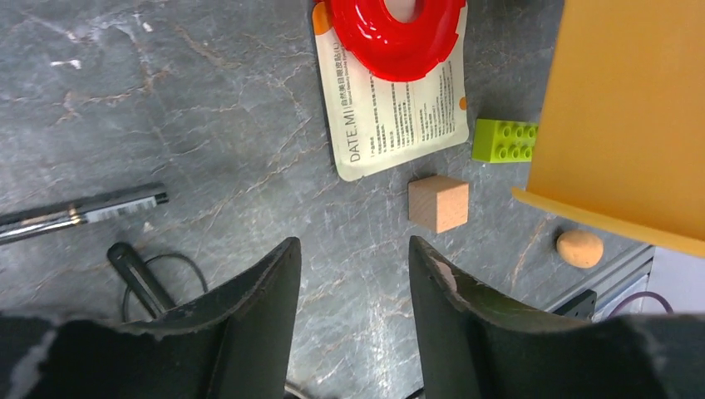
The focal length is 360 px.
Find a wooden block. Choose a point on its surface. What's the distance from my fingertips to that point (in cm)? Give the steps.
Where the fingertips would meet: at (353, 245), depth ≈ 14.9 cm
Wooden block: at (439, 193), depth ≈ 23.2 cm
Forward = object depth − fingertip depth = 23.2 − 14.9 = 8.3 cm
Right of the fingertips ≈ 5.4 cm
Down from the fingertips ≈ -2.3 cm
Straight-line distance = √(forward² + right² + down²) = √(8.3² + 5.4² + (-2.3)²) = 10.2 cm
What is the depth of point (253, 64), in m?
0.179
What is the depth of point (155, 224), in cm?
17.3
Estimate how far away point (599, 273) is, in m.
0.486
